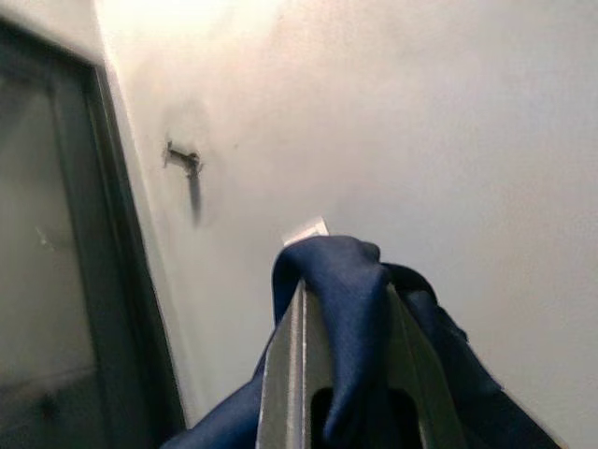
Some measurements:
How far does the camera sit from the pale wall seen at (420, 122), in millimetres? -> Depth: 487 mm.
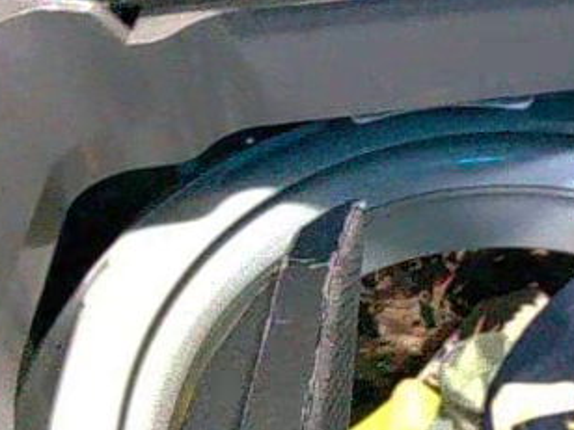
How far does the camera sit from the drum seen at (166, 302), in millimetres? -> Depth: 375 mm.
